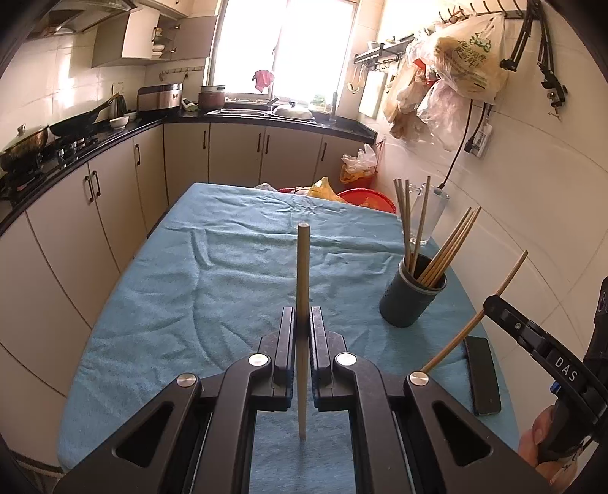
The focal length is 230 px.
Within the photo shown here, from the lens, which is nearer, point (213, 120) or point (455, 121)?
point (455, 121)

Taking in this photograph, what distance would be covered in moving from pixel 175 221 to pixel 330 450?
48.9 cm

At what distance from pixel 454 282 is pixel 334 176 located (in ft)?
3.99

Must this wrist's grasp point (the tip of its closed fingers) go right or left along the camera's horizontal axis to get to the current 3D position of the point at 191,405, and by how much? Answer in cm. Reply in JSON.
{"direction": "left", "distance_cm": 3.3}

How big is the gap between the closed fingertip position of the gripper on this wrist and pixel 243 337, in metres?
0.19

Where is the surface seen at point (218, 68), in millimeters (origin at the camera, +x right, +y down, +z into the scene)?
(-722, -1591, 1450)

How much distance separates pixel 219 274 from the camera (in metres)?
0.36

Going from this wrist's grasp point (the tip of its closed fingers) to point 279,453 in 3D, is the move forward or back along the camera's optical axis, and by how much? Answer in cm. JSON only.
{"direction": "forward", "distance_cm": 5.0}

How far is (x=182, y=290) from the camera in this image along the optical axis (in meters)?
0.32

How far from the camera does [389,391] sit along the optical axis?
0.06 m

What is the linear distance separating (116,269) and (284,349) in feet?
4.50

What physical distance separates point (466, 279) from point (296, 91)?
185.5 centimetres

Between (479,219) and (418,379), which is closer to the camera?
(418,379)

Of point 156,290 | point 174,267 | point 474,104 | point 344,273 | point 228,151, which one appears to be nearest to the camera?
point 156,290

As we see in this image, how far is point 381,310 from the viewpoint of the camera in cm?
36.8

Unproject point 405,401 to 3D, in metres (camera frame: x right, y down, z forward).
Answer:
(0.034, 0.049, 0.060)

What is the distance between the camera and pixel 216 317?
11.89 inches

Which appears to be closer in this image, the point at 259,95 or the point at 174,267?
the point at 174,267

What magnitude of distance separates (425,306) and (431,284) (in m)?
0.04

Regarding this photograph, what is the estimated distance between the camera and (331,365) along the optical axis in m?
0.08

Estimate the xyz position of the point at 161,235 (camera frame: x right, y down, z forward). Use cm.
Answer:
(-27.9, -3.4, 40.2)

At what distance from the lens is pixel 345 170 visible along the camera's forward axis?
1314 millimetres

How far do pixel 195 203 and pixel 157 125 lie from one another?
1.16m

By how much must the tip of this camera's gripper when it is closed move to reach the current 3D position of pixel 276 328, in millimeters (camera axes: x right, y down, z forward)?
(-36, 69, 181)

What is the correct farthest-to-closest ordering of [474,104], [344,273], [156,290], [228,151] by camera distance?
1. [228,151]
2. [474,104]
3. [344,273]
4. [156,290]

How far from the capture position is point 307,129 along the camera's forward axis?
4.338 ft

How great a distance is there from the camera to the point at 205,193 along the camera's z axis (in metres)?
0.56
